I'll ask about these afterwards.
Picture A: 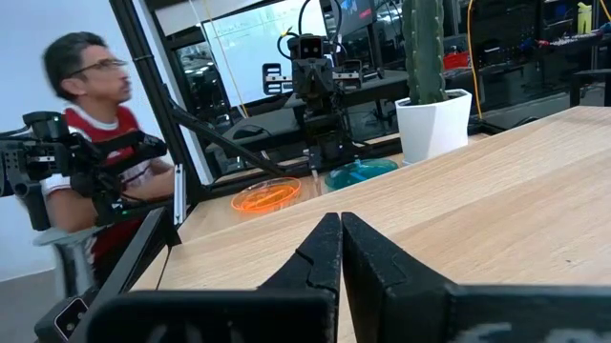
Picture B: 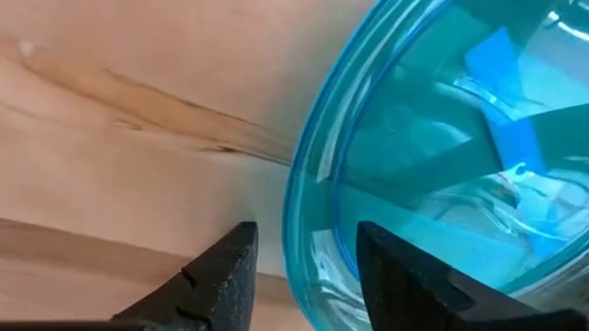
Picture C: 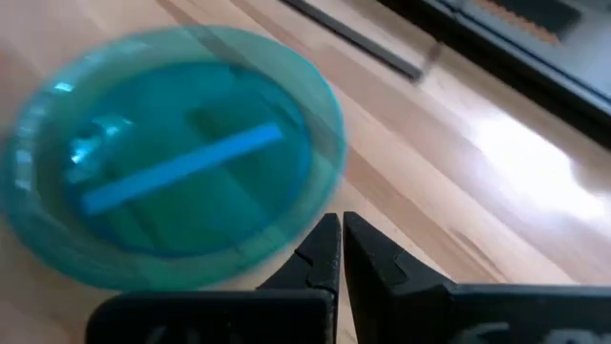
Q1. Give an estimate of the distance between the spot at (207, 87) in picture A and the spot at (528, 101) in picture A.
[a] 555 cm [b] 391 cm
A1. b

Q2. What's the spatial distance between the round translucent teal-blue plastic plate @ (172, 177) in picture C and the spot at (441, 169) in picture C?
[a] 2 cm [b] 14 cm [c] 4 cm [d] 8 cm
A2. b

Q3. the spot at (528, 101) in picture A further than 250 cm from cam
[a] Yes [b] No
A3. a

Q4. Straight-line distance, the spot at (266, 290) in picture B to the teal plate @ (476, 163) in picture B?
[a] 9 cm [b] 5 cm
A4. a

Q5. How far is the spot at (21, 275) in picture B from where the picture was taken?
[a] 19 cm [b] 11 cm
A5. b

